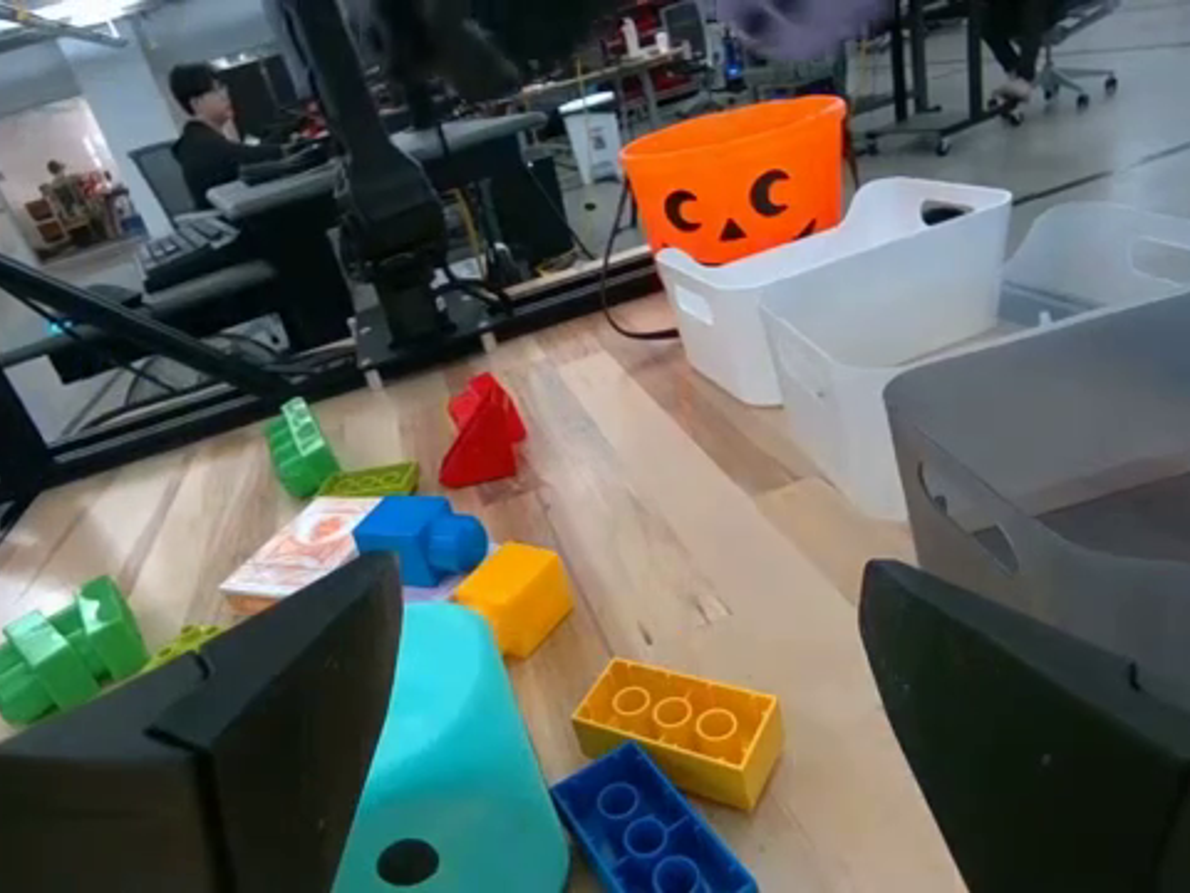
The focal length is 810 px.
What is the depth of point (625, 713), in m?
0.280
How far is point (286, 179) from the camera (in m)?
1.140
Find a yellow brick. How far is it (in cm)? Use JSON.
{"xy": [516, 586], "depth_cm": 34.6}
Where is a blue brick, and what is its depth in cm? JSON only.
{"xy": [653, 847], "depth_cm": 23.4}
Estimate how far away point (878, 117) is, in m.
4.692
